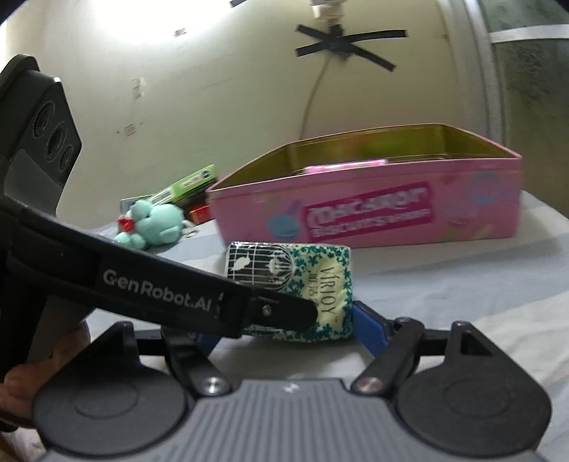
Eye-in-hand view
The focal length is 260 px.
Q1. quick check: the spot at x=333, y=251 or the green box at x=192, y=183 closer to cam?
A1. the spot at x=333, y=251

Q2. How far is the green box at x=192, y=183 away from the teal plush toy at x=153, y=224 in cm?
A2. approx. 9.4 cm

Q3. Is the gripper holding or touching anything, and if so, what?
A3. The black gripper seems to be closing on or touching a small green and white patterned item, though it's hard to tell if it has a firm hold.

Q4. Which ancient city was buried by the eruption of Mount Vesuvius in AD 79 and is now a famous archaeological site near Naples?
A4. It was Pompeii, a Roman city buried under volcanic ash and pumice.

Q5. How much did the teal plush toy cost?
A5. The photo doesn't show a price, so I can't tell what the toy cost.

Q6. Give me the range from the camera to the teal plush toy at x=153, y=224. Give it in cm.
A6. approx. 32.8 cm

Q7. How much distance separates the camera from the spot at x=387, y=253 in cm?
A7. approx. 21.1 cm

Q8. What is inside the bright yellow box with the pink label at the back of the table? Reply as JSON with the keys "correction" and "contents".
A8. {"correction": "The box with the pink label is pink on the outside, not bright yellow.", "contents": "Something pink is partly visible inside, but it isn't clear what it is."}

